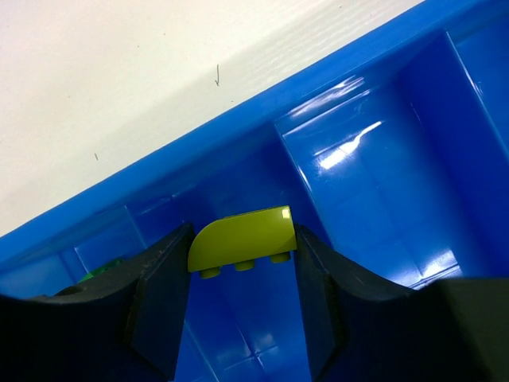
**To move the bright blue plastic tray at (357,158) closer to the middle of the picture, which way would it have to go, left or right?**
left

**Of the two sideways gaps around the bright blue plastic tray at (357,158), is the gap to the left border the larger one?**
yes

